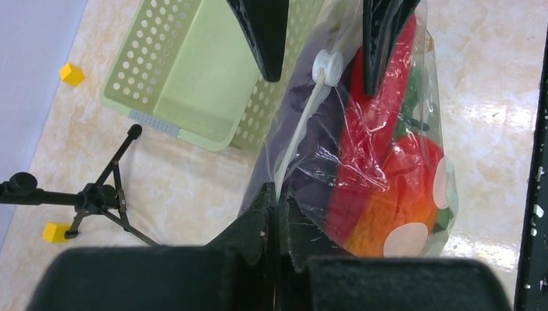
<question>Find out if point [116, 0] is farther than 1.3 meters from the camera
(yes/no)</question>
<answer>no</answer>
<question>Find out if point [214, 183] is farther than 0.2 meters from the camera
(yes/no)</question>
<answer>yes</answer>
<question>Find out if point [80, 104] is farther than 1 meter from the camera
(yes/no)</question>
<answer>no</answer>
